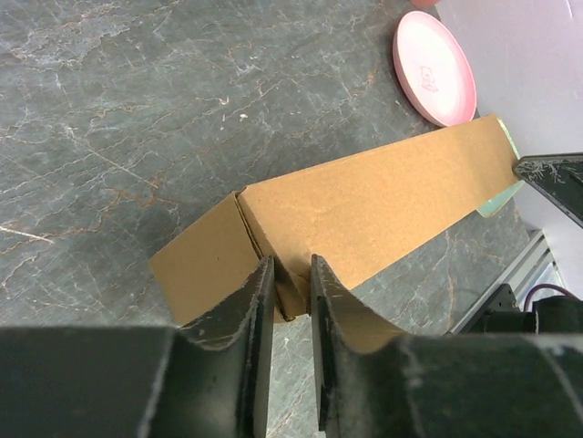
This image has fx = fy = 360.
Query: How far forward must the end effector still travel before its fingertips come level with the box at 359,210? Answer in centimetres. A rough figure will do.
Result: 4
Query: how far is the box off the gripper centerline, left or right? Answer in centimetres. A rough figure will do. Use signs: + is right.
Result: 3
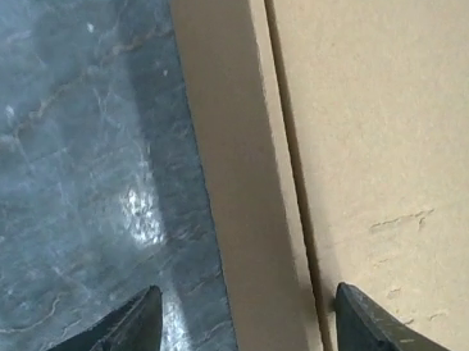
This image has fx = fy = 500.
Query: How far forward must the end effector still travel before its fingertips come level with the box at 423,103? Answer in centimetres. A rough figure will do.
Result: 6
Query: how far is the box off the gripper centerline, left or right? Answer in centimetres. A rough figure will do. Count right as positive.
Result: 6
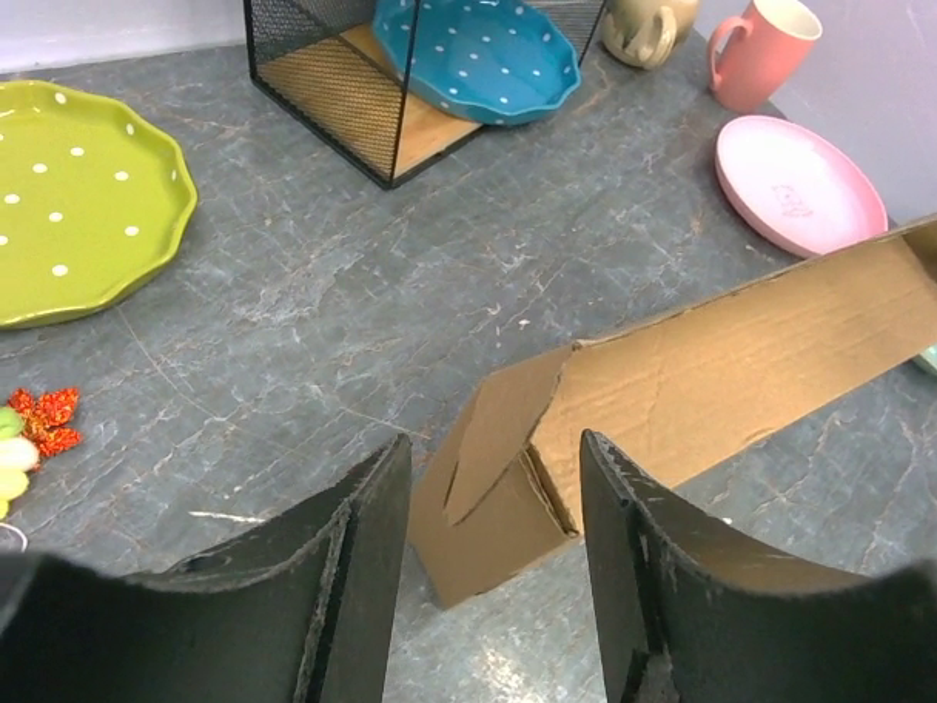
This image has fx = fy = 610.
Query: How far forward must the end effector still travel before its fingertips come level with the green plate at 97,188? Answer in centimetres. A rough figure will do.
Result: 27
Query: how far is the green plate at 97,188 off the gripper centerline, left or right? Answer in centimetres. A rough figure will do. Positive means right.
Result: -27
